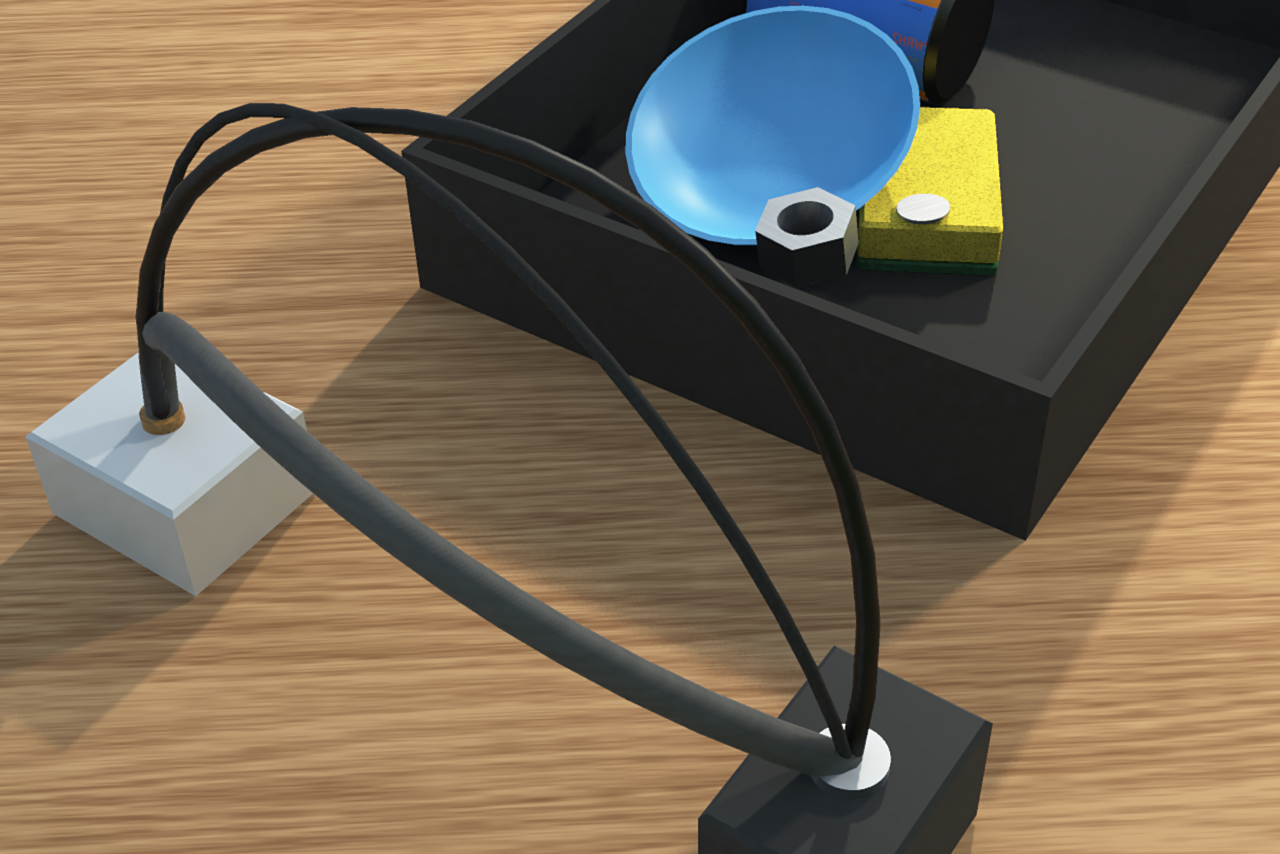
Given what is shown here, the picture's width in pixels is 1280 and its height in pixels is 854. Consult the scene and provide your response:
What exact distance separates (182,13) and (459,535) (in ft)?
1.47

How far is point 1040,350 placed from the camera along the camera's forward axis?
2.546ft

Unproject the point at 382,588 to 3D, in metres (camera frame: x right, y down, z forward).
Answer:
(-0.099, 0.062, 0.689)

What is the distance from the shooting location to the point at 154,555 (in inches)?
26.99

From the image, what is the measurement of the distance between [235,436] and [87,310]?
0.17 meters

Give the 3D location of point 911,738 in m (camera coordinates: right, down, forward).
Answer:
(0.085, 0.098, 0.565)

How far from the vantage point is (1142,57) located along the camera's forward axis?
3.100ft

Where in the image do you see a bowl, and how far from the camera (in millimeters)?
(771, 118), 861 millimeters

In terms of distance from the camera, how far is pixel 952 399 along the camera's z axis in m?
0.68

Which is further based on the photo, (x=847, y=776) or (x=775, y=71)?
(x=775, y=71)

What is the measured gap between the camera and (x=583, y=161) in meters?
0.89

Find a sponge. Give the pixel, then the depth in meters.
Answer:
(953, 175), 0.826 meters

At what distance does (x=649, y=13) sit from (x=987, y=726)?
1.499ft

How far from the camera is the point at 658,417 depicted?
1.570 ft

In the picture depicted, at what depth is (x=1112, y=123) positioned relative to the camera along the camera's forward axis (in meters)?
0.90

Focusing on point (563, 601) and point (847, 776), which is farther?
point (563, 601)

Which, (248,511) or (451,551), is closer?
(451,551)

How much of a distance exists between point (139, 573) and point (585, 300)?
0.701 ft

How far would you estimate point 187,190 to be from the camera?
22.15 inches
